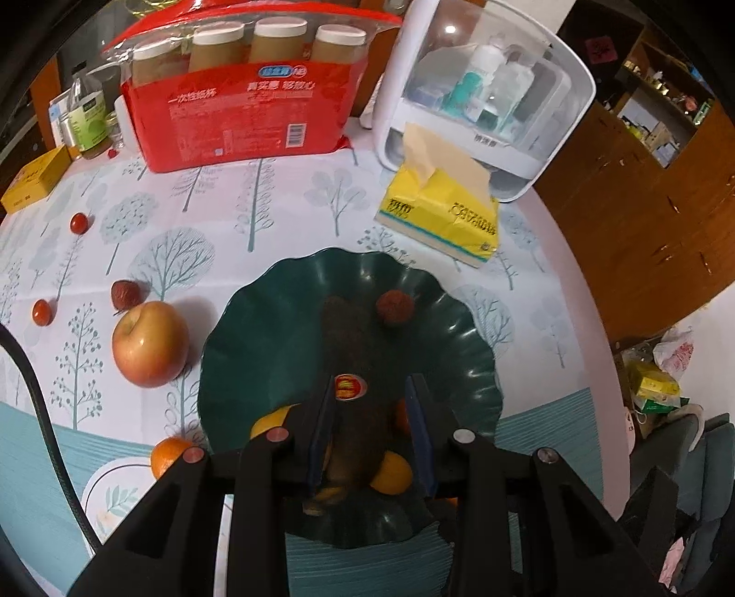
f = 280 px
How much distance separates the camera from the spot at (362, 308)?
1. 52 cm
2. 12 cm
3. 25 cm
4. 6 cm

3

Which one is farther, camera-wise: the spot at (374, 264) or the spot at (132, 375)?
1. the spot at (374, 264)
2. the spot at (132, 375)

1

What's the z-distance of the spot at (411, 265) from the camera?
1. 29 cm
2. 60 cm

1

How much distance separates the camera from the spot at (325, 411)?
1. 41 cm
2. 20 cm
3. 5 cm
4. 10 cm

4

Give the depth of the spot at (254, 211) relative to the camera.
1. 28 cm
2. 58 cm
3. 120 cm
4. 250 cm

1

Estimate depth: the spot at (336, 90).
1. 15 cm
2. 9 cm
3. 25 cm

3

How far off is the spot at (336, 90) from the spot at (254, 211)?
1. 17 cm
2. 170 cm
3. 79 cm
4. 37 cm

1

